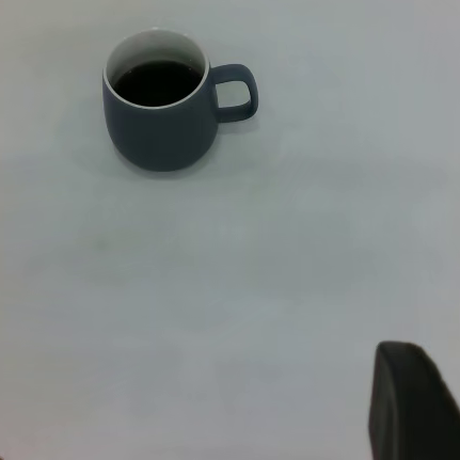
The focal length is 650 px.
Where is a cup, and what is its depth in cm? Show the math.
Pixel: (160, 135)
Opposite edges: (126, 39), (211, 143)
Size in the image = √((211 − 126)² + (143 − 39)²) = 134 px
Actual size ≈ 11.1 cm
Distance = focal length × actual size / size in the image = 650 × 11.1 / 134 = 53.8 cm
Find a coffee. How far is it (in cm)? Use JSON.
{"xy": [156, 83], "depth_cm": 54.9}
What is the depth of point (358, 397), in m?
0.470
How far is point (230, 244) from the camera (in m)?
0.530
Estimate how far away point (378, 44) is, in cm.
64.5
